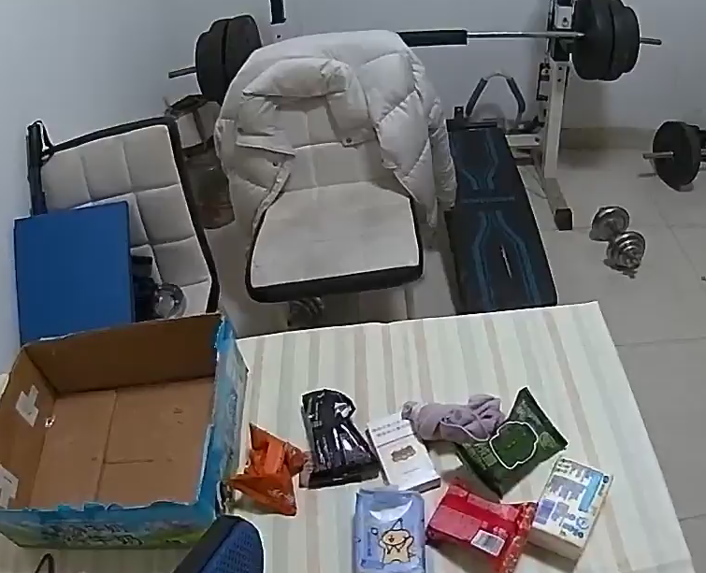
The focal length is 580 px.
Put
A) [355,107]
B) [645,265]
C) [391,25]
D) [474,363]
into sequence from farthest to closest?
1. [391,25]
2. [645,265]
3. [355,107]
4. [474,363]

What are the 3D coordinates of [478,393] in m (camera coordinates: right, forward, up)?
(0.150, 0.674, -0.128)

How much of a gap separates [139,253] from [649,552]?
48.30 inches

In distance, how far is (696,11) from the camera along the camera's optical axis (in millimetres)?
1853

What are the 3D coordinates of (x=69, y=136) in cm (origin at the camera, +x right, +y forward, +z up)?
(-77.7, 138.0, 40.9)

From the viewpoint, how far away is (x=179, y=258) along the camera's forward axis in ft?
4.379

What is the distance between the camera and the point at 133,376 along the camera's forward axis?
74.2 cm

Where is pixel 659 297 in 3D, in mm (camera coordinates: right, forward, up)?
(968, 1650, -21)

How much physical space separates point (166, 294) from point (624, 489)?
43.42 inches

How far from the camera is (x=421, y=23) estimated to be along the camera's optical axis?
6.651ft

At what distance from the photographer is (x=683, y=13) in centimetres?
187.4

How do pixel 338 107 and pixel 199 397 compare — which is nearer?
pixel 199 397

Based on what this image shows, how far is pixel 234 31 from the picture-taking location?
5.665ft

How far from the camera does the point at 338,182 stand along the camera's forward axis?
157.2cm

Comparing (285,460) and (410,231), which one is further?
(410,231)

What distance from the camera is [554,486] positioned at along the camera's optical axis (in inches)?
20.64

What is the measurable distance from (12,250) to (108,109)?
625 mm

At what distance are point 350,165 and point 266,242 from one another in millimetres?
313

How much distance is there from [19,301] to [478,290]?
4.052 ft

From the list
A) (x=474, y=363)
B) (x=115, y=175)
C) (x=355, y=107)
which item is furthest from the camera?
(x=355, y=107)

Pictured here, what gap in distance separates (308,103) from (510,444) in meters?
1.125

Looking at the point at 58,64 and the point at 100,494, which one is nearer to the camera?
the point at 100,494

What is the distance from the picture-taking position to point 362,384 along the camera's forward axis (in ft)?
2.330
